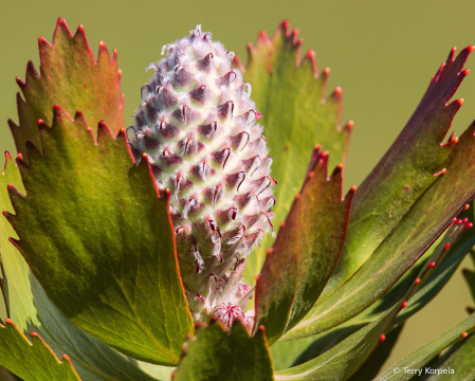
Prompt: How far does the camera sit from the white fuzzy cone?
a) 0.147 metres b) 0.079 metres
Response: a

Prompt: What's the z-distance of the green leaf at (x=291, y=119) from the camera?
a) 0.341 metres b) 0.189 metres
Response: b

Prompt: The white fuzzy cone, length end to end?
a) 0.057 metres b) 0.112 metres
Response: a

